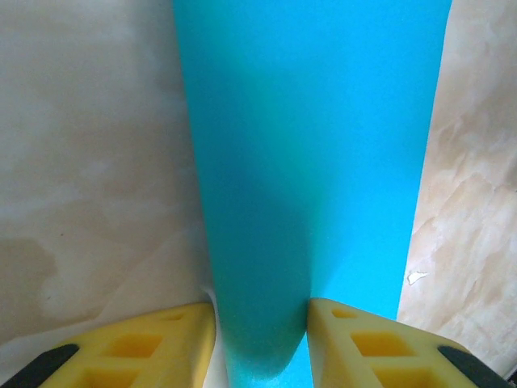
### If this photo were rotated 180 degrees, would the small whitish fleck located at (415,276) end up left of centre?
Yes

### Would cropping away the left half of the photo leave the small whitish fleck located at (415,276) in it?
Yes

